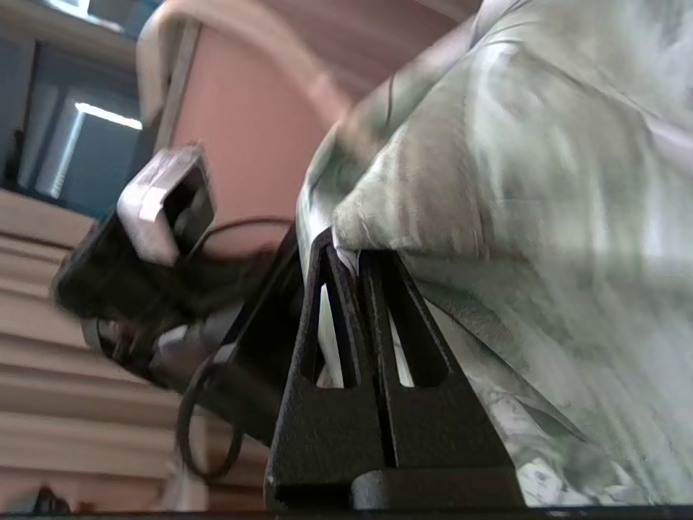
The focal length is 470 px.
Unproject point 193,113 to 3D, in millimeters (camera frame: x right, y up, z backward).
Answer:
(-508, 480, -1503)

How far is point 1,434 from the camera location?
1.54 m

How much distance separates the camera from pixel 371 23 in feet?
4.90

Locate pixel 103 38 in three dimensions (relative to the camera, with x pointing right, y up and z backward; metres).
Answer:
(-0.765, 0.695, -1.411)

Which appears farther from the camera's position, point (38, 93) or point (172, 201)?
point (38, 93)

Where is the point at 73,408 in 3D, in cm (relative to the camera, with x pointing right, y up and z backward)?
(-99.3, -53.9, -162.3)

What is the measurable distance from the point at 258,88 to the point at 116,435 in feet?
4.54

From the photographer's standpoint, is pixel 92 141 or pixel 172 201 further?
pixel 92 141

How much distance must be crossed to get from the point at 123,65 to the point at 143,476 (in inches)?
59.86

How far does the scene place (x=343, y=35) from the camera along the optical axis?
1489mm

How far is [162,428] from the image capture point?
1.79 m

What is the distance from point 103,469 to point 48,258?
862mm

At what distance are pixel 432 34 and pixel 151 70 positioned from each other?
91.6cm

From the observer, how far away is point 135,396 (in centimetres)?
171.2

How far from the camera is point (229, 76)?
148.7cm

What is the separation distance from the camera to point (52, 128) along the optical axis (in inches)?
58.77

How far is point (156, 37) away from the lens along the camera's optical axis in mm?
1440

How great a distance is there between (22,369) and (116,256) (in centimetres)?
163.9

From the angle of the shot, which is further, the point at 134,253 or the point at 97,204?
the point at 97,204

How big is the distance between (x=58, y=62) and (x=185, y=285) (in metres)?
1.56

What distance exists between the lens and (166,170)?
0.735 ft
